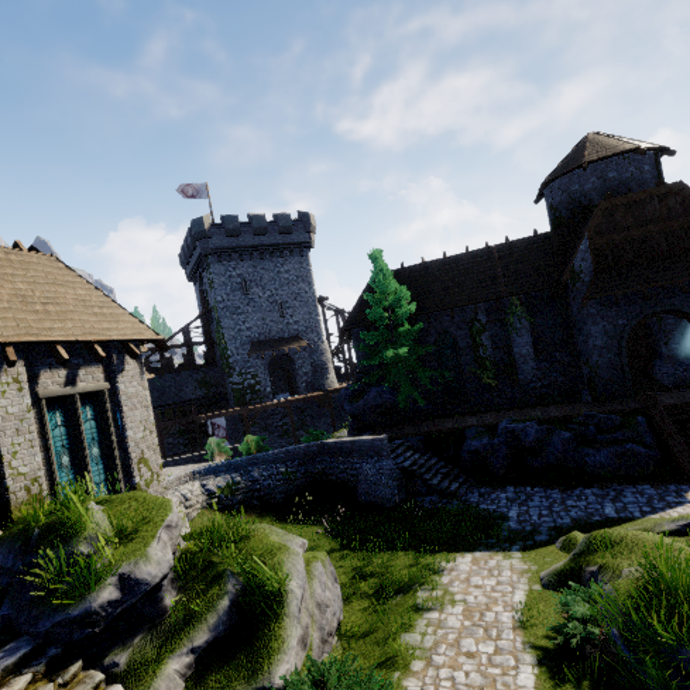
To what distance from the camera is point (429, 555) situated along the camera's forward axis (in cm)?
1305

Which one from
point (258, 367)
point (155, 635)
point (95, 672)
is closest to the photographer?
point (95, 672)

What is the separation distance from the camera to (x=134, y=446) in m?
13.8

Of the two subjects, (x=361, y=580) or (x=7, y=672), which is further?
(x=361, y=580)

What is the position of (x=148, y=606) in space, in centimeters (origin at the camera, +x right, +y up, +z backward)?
(-326, -433, -706)

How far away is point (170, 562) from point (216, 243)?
35.9 meters

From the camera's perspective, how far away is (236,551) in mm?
8509

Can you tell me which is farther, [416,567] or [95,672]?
[416,567]

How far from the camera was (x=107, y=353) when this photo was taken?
44.8ft

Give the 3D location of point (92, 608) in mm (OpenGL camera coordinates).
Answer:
(-3839, -4009, -6399)

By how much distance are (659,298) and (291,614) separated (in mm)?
21116

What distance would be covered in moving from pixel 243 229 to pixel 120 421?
30501 millimetres

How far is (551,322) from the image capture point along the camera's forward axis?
82.6 ft

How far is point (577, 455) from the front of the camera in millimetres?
17940

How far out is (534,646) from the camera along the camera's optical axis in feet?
26.8

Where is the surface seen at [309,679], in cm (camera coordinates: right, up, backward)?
(-54, -503, -653)

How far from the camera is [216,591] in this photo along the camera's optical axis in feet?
24.8

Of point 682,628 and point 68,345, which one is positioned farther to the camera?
point 68,345

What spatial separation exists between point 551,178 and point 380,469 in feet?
62.4

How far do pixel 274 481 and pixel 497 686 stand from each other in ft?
42.3

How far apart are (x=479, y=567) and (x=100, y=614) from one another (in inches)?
358

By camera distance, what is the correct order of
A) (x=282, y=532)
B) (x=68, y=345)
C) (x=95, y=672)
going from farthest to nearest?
1. (x=68, y=345)
2. (x=282, y=532)
3. (x=95, y=672)

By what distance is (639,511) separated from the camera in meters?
14.1
